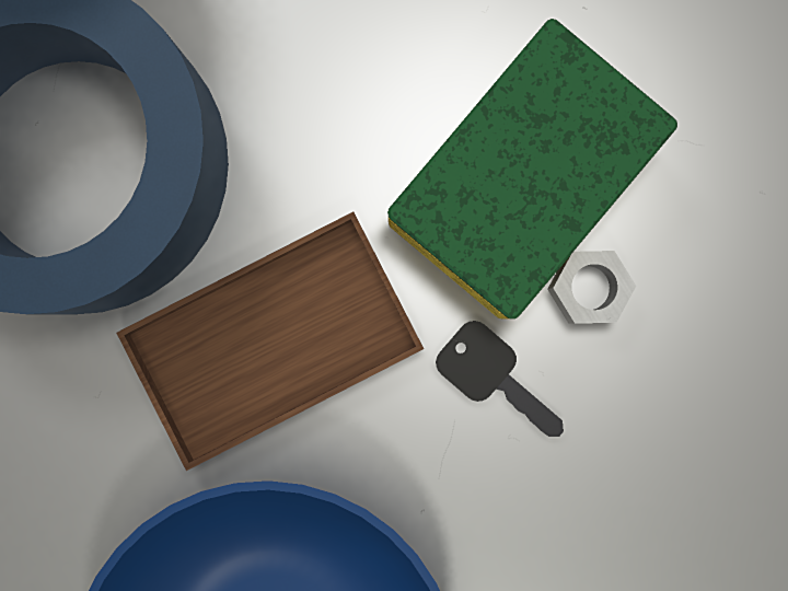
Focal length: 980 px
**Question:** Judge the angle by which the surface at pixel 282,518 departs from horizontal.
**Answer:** 43 degrees

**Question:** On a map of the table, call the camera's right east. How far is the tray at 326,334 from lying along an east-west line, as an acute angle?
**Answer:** 27 degrees

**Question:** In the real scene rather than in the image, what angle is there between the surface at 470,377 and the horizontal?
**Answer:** 0 degrees

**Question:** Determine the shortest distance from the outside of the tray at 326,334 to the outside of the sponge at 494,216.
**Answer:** 1 centimeter

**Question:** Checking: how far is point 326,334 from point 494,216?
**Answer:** 8 centimeters

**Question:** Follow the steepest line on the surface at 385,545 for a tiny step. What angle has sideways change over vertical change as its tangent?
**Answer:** 30 degrees

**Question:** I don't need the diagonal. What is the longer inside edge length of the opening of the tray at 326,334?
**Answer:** 9 centimeters

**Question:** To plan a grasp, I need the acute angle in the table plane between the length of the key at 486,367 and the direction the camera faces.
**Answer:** 49 degrees

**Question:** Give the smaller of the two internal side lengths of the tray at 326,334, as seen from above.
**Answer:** 5 centimeters

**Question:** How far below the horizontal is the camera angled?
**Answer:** 89 degrees

